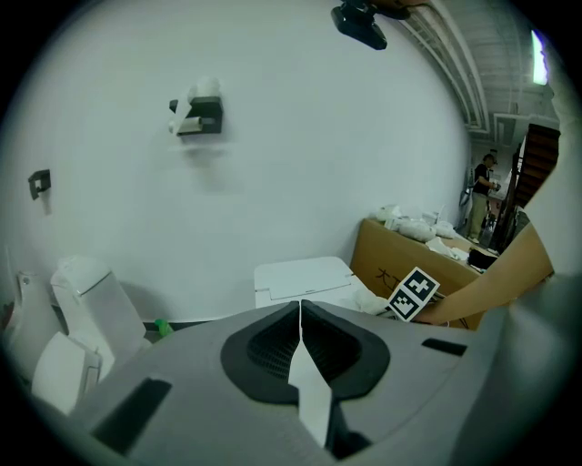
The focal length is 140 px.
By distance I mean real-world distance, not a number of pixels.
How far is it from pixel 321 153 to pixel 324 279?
20.37 inches

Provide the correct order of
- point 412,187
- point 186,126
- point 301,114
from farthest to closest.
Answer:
point 412,187 > point 301,114 > point 186,126

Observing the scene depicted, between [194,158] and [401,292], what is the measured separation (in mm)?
701

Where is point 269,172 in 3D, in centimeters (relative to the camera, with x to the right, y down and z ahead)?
(-9.1, -23.6, 50.2)

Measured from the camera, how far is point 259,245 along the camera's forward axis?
0.60 m

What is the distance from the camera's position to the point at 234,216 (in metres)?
0.52

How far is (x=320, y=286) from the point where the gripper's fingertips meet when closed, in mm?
390

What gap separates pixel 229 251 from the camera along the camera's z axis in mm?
567

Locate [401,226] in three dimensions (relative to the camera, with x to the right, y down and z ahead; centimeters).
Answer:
(50.6, -3.5, 54.7)

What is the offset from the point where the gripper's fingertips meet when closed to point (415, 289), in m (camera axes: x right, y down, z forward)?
(0.219, 0.052, 0.086)

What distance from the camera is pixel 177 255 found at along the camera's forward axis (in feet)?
1.61

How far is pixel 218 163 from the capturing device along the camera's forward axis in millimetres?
429

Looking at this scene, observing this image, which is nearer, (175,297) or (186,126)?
(186,126)

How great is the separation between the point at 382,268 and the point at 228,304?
84.1 centimetres

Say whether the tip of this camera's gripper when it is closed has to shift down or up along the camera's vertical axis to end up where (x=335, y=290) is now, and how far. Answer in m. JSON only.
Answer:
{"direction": "down", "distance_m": 0.146}

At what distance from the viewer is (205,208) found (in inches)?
18.60

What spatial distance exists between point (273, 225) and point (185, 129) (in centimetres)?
46.9

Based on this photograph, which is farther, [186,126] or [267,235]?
[267,235]

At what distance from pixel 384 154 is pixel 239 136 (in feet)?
2.44

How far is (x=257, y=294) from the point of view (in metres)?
0.42

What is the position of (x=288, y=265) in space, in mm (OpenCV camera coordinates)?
(-19, 132, 560)

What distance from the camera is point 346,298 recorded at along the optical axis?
417 millimetres

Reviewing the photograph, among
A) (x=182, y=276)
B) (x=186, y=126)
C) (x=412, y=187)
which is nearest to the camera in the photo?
(x=186, y=126)

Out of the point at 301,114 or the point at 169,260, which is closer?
the point at 301,114

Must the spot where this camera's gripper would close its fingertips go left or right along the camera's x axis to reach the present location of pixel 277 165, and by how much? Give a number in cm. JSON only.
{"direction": "left", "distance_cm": 6.8}

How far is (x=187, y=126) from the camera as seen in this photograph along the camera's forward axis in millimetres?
282

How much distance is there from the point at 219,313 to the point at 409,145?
1.62m
